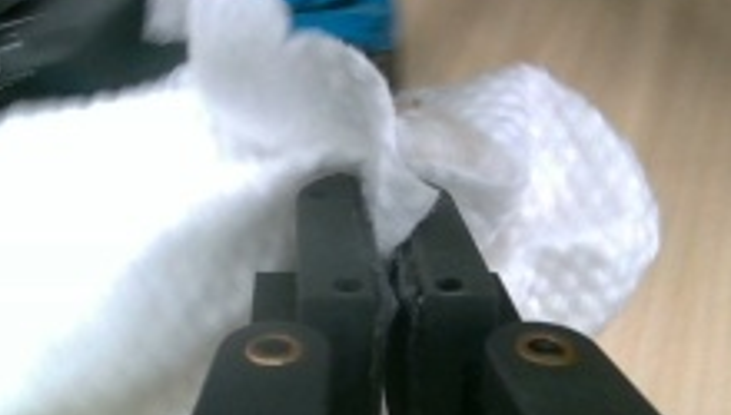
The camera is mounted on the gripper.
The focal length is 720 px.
Say the depth of the bunched white wipe near 98,273.
Around 8.3 centimeters

Say the depth of the spot at pixel 503,1.
Around 18.9 centimeters

Say the depth of the spot at pixel 78,244.
Around 8.3 centimeters

Say the depth of the spot at pixel 619,410.
Around 5.4 centimeters

Say the depth of the spot at pixel 453,244.
Around 7.5 centimeters

Say the depth of the spot at pixel 210,207.
Around 8.3 centimeters

Which is closer: the spot at pixel 98,370, the spot at pixel 682,310?
The spot at pixel 98,370

What's the spatial distance between the spot at pixel 210,207 and the bunched white wipe near 98,273?
Around 1.6 centimeters

